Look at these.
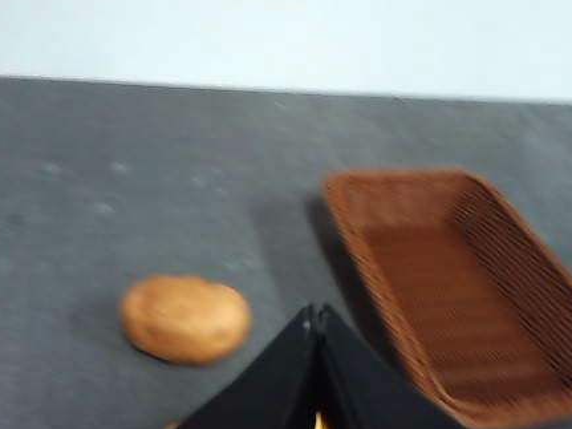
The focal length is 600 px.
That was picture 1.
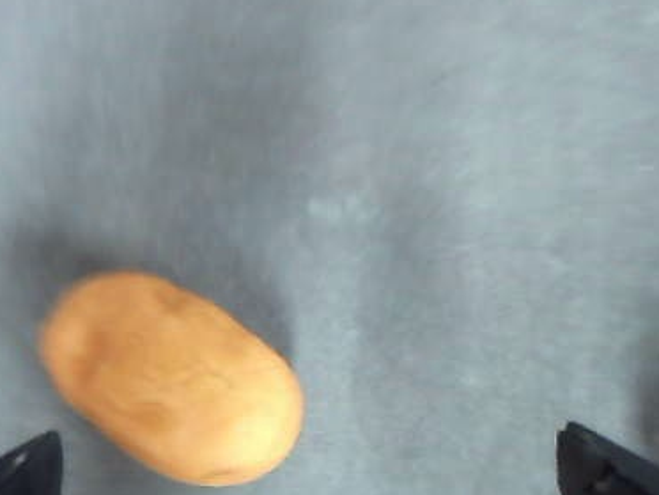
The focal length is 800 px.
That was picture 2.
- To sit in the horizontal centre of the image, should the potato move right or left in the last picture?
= right
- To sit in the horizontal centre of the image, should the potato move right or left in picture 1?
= right
